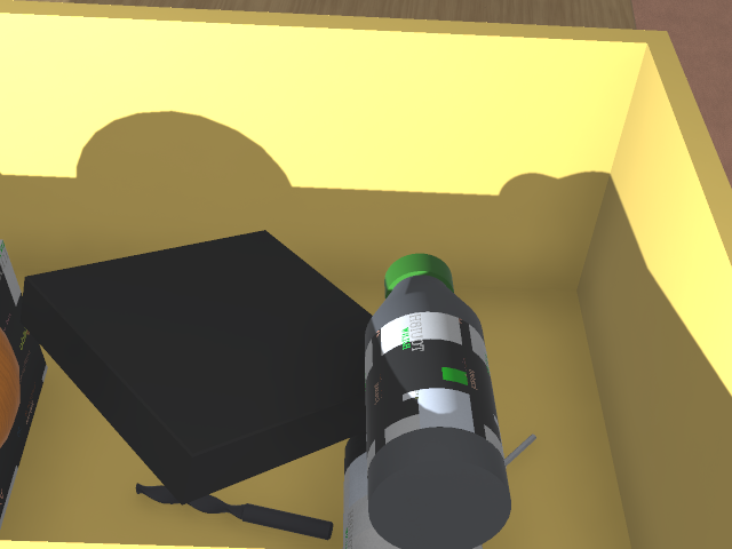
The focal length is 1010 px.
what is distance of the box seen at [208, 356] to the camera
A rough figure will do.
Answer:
Its depth is about 41 cm.
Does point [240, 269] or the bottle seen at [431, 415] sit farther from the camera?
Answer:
The more distant is point [240, 269].
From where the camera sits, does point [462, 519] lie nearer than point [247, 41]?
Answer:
yes
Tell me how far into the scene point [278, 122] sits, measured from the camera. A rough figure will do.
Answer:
About 51 cm from the camera.
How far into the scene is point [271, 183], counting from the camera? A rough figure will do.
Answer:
Depth: 54 cm.
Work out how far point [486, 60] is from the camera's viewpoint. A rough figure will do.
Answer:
About 49 cm.
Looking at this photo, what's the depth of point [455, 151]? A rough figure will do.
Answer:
I'd say 53 cm.
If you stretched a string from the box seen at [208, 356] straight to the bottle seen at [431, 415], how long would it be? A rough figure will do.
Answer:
roughly 11 cm
